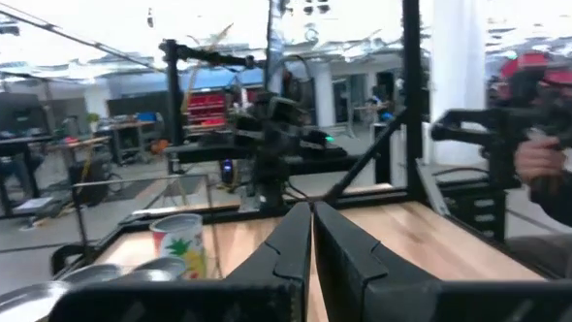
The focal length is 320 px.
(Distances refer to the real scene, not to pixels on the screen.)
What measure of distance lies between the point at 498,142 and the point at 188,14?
4.949m

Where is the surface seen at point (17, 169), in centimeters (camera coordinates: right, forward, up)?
(-330.8, 379.8, -10.2)

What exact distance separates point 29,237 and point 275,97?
3869mm

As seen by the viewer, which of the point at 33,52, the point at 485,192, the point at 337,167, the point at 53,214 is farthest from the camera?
the point at 33,52

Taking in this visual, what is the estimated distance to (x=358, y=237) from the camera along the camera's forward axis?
0.077 m

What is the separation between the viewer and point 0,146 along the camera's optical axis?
11.482 ft

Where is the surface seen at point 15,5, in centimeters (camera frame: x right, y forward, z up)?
(-306.6, 350.3, 176.6)

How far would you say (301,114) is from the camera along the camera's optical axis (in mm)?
625

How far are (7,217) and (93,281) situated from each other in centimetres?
475.6

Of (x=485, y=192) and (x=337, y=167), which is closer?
(x=485, y=192)

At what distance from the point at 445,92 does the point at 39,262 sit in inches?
185.04

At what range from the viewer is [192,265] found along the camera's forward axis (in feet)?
1.308

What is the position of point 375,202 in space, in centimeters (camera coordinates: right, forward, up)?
(22.7, 79.9, -10.5)

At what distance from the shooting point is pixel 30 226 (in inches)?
141.67

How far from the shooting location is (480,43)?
363.9 centimetres

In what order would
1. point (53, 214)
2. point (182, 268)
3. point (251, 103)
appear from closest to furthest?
point (182, 268) → point (251, 103) → point (53, 214)

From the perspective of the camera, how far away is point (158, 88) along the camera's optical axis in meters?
4.982

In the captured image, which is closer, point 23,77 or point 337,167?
point 337,167

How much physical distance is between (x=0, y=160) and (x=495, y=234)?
4.875 meters

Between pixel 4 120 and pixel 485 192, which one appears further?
pixel 4 120

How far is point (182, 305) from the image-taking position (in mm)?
35

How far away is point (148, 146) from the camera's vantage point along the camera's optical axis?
5.176 meters

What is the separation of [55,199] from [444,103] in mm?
5086
